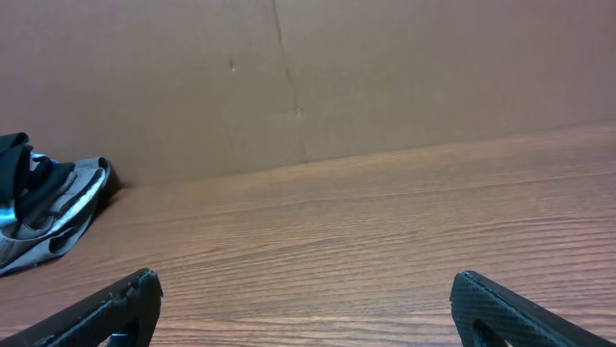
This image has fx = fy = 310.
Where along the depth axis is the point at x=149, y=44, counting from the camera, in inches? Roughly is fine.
Looks like 23 in.
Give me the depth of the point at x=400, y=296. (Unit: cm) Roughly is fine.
Maybe 31 cm.
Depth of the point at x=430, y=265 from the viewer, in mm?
Roughly 338 mm.
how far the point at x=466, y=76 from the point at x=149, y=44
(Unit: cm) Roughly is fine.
Close to 57 cm.
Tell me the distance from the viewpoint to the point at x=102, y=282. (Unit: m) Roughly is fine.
About 0.43 m from the camera.
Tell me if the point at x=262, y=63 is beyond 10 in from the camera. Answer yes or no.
Yes
